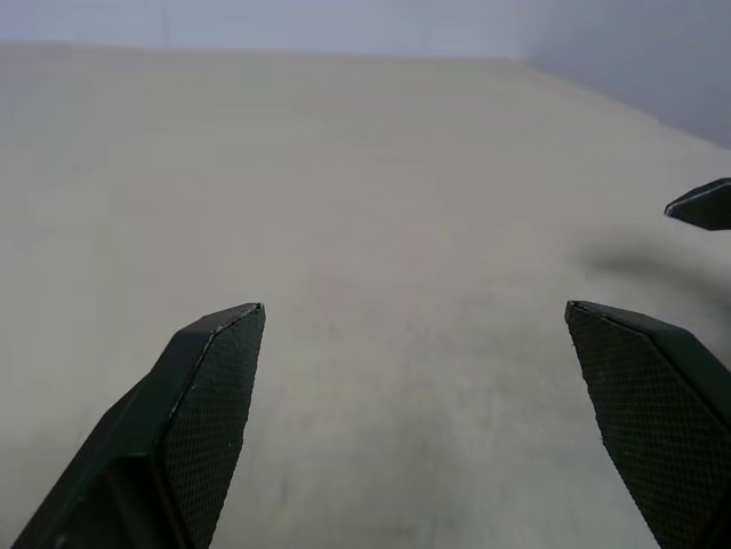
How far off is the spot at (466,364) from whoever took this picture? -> roughly 22.4 cm
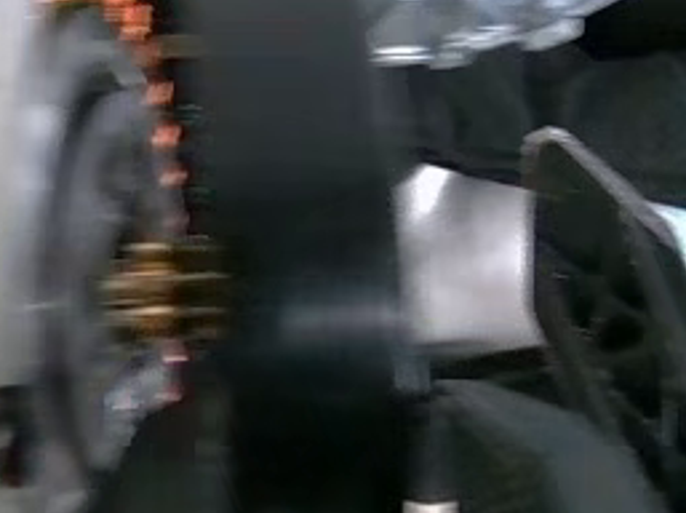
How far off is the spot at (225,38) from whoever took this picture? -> roughly 9.6 cm
